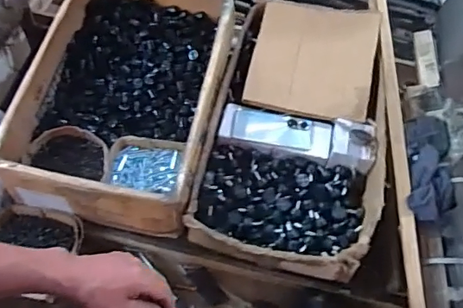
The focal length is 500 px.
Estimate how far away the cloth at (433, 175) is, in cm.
88.5
